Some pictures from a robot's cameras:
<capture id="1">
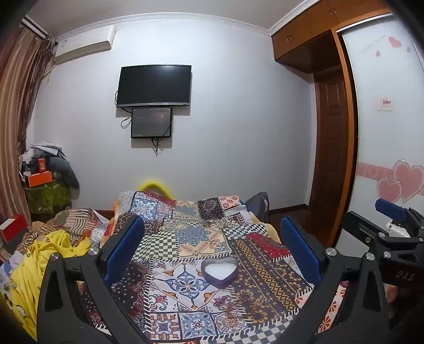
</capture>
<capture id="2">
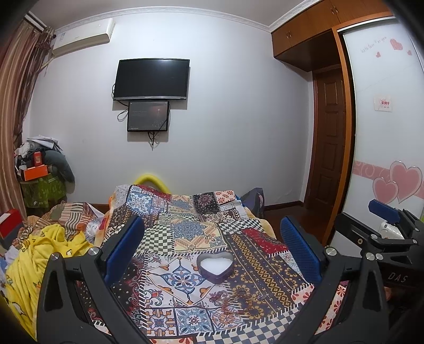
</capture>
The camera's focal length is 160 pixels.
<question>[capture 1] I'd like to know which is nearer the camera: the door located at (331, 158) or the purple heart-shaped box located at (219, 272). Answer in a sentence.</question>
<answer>Comparing how far the door located at (331, 158) and the purple heart-shaped box located at (219, 272) are from the camera, the nearer is the purple heart-shaped box.</answer>
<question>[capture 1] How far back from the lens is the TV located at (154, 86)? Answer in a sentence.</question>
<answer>From where the picture was taken, the TV located at (154, 86) is about 1.35 metres away.</answer>
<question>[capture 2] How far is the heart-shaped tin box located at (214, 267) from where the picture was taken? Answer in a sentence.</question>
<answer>From the look of it, the heart-shaped tin box located at (214, 267) is 0.37 metres from the camera.</answer>
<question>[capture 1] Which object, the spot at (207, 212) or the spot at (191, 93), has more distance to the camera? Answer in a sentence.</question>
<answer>Between the spot at (207, 212) and the spot at (191, 93), the object deeper in the scene is the spot at (191, 93).</answer>
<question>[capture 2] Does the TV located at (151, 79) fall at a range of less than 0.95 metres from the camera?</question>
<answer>no</answer>
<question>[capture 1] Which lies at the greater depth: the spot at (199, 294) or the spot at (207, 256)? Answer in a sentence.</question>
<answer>Of the spot at (199, 294) and the spot at (207, 256), the one sitting further away is the spot at (207, 256).</answer>
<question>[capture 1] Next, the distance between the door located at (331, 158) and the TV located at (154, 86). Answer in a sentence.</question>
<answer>The actual distance between the door located at (331, 158) and the TV located at (154, 86) is close to 2.19 metres.</answer>
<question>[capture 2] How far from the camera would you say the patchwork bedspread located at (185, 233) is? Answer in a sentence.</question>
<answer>The scene depth at the patchwork bedspread located at (185, 233) is 0.54 metres.</answer>
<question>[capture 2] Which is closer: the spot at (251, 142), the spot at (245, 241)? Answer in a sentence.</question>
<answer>Out of the spot at (251, 142) and the spot at (245, 241), closest to the camera is the spot at (245, 241).</answer>
